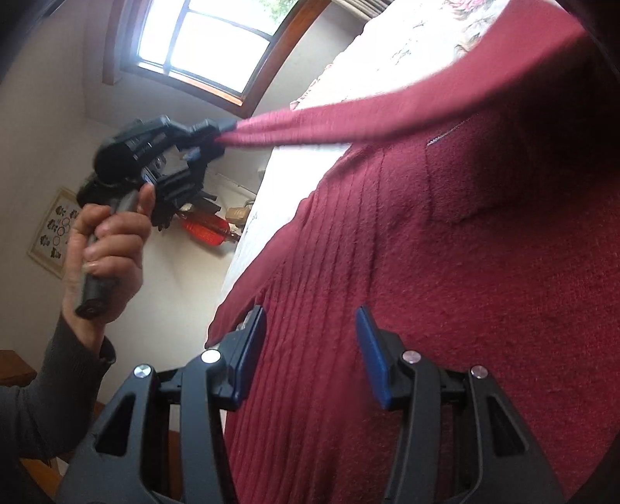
the point at x=326, y=197 distance from lens: 36.6 cm
the point at x=124, y=337 distance from lens: 158.0 cm
the point at x=219, y=385 distance from lens: 6.8 cm
the point at x=188, y=272 distance from lens: 210.4 cm
the point at x=435, y=256 distance from lens: 15.1 cm
